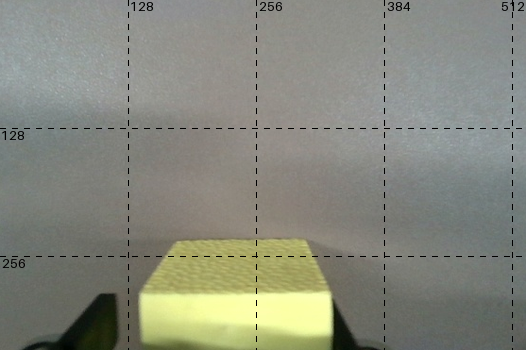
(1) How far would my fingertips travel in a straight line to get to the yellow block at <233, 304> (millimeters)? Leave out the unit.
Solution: 66
